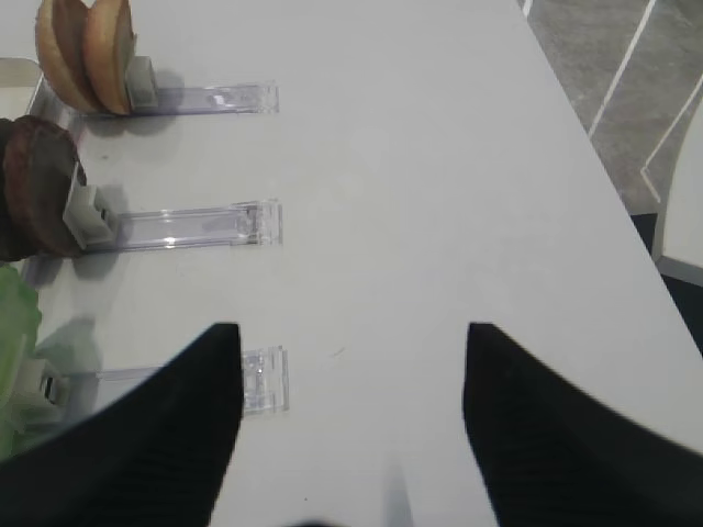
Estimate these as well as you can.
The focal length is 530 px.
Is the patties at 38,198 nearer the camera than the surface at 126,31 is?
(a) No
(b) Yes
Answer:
b
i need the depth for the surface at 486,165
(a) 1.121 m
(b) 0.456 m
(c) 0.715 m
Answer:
b
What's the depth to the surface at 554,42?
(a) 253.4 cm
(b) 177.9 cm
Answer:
b
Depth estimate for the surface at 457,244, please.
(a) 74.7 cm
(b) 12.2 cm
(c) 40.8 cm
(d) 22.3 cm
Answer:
c
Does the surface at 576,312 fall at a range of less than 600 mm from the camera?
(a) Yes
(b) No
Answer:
a
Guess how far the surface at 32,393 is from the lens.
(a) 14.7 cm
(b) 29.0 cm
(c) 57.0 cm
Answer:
b
